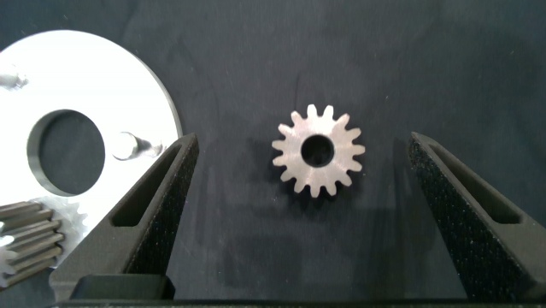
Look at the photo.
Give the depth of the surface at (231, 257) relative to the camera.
16.0 centimetres

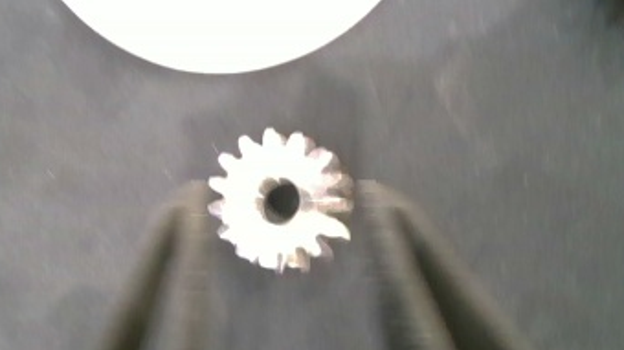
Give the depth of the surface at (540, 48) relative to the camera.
20.5 centimetres

